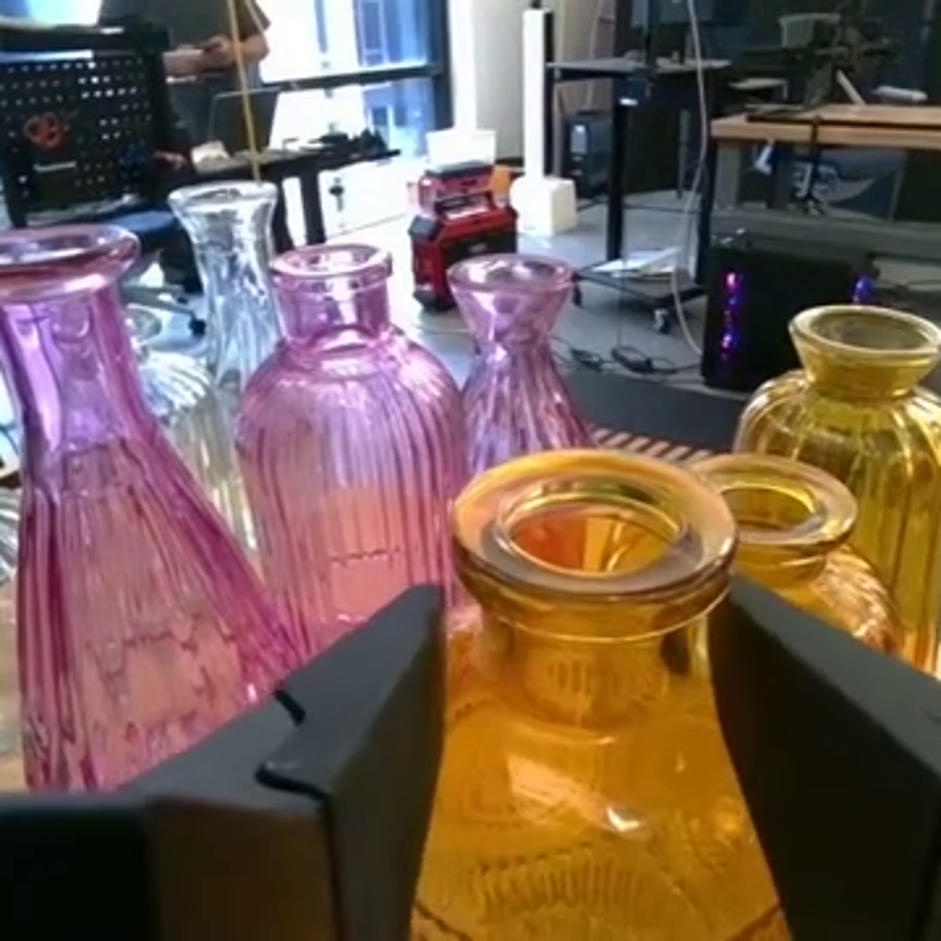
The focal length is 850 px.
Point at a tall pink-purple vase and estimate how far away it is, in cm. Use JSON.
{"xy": [351, 414], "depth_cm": 21.2}
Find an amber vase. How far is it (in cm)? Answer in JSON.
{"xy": [589, 845], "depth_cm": 9.8}
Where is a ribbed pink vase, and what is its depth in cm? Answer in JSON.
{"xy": [508, 286], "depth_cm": 24.9}
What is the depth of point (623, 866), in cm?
9.8
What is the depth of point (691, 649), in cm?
9.9
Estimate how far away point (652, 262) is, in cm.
349.9
